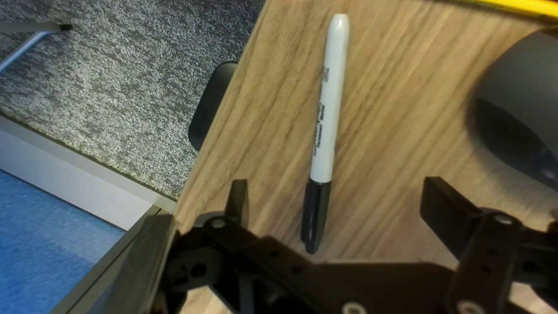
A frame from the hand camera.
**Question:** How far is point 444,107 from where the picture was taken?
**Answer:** 16 centimeters.

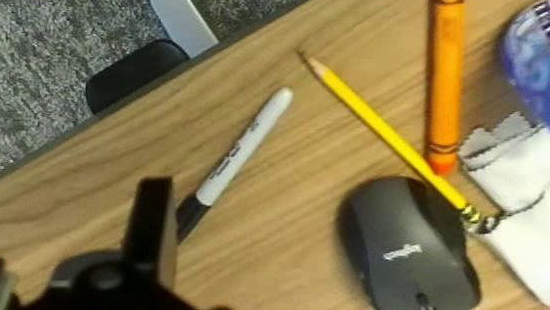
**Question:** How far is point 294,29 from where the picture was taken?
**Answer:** 39 centimeters.

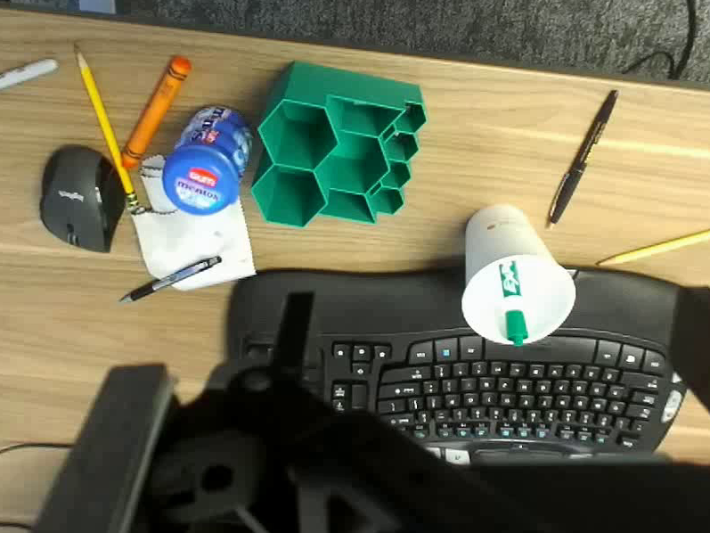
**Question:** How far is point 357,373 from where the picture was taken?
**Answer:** 66 centimeters.

